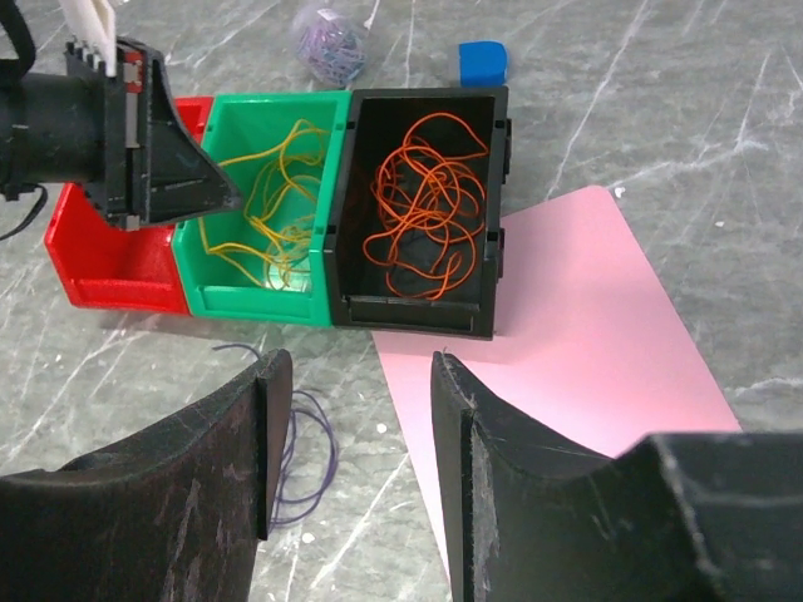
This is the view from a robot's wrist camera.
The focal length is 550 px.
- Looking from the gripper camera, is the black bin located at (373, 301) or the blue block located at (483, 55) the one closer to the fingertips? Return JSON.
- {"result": "black bin"}
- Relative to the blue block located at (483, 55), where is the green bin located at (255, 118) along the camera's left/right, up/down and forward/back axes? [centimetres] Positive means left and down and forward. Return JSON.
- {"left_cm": 19.8, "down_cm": 6.5, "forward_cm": -2.5}
